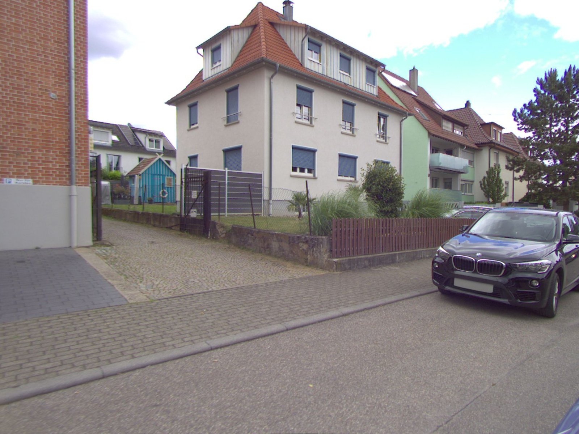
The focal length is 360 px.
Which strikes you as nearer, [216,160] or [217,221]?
[217,221]

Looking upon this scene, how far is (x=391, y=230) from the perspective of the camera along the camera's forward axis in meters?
9.17

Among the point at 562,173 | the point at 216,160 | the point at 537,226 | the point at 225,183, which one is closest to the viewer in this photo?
the point at 537,226

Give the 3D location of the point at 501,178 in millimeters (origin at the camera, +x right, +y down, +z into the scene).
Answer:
(20276, -3556, 33259)

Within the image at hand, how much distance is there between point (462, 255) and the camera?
5538mm

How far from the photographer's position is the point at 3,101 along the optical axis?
8.29m

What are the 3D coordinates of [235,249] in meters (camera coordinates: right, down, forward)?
(-1.49, 0.85, 9.99)

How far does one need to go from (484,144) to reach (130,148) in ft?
130

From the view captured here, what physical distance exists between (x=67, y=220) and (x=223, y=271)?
4506mm

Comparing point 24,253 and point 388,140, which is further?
point 388,140

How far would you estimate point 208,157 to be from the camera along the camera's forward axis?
19.5 meters

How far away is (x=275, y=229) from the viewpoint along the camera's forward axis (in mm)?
9246

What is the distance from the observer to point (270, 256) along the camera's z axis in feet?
30.2

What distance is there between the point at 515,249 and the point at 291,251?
4877 millimetres

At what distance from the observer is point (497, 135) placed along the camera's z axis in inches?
1477

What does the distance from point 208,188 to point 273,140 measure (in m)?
3.87

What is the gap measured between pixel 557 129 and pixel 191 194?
28.1 metres

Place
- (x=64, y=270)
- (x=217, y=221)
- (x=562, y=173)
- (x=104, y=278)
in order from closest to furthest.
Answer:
(x=104, y=278) → (x=64, y=270) → (x=217, y=221) → (x=562, y=173)

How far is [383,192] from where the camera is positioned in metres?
10.9

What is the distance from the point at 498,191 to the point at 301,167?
2356 centimetres

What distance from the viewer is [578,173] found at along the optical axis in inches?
994

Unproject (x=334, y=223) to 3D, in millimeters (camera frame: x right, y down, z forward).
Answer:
(1077, 155, 8471)

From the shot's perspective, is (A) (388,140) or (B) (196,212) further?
(A) (388,140)
